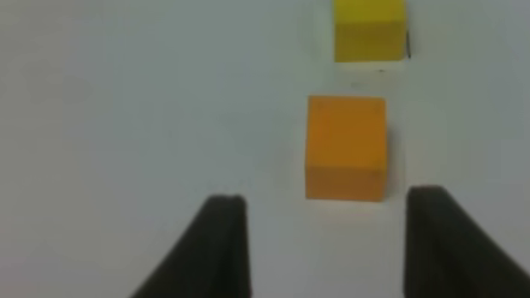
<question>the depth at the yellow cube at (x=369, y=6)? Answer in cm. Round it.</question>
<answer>41</answer>
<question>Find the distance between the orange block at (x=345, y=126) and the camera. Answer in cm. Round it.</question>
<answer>37</answer>
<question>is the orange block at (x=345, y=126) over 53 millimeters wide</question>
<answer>nope</answer>
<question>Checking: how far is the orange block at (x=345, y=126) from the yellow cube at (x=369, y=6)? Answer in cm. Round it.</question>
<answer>8</answer>
